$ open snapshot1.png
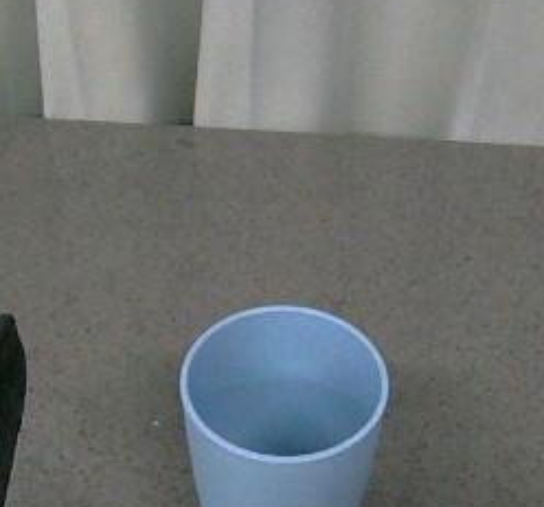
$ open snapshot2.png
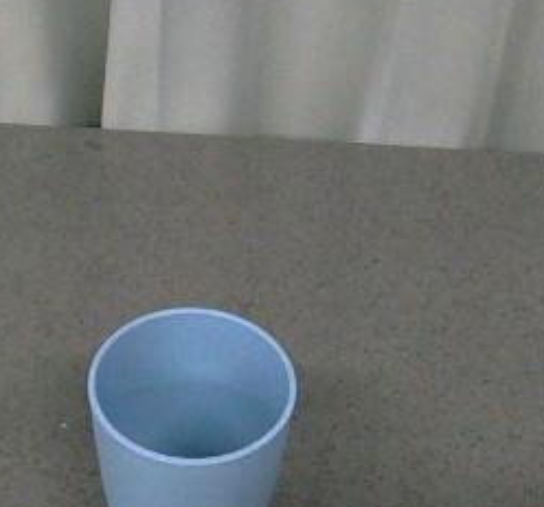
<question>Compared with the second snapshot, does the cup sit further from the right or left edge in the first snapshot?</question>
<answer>Left</answer>
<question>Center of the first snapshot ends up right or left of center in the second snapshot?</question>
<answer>Left</answer>
